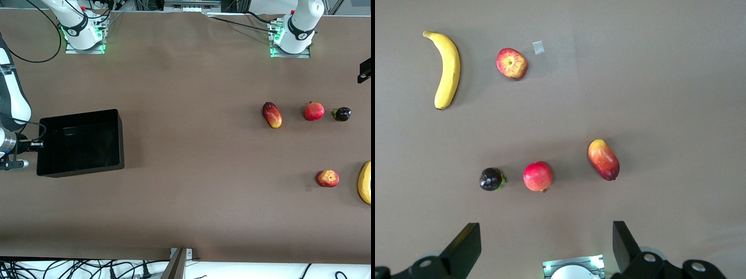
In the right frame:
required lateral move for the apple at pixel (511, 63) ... left
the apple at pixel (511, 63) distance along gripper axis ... 38 cm
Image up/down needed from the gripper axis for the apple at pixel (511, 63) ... up
